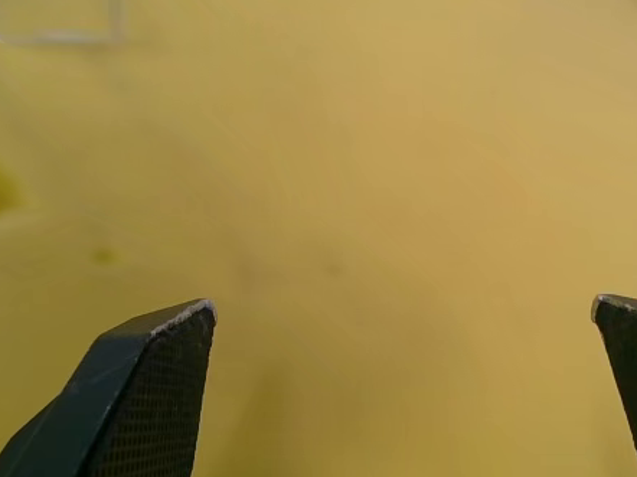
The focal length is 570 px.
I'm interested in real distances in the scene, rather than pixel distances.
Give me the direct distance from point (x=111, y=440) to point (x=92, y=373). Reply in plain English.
The distance from point (x=111, y=440) to point (x=92, y=373) is 1.0 centimetres.
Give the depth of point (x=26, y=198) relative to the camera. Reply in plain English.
The depth of point (x=26, y=198) is 13.9 centimetres.
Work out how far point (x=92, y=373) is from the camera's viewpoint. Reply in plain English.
Measured from the camera, point (x=92, y=373) is 6.9 centimetres away.
